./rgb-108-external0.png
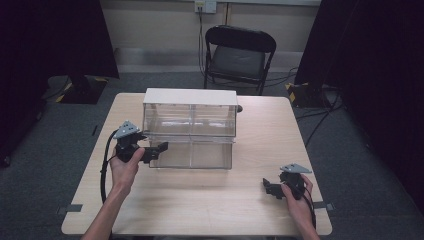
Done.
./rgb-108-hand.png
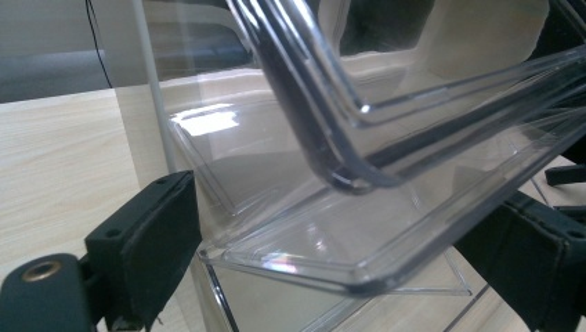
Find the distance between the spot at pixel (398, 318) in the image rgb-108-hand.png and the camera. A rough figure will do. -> I'd estimate 23 cm.
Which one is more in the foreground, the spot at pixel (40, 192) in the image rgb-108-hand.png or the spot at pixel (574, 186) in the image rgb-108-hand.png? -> The closer one is the spot at pixel (40, 192) in the image rgb-108-hand.png.
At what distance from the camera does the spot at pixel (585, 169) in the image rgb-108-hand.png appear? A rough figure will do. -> Roughly 37 cm.
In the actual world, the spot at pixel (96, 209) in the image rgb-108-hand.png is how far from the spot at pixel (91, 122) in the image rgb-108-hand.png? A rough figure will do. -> Around 13 cm.
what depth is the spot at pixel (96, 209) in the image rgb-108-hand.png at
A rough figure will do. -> 26 cm from the camera.
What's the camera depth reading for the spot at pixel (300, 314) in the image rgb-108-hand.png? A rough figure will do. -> 22 cm from the camera.
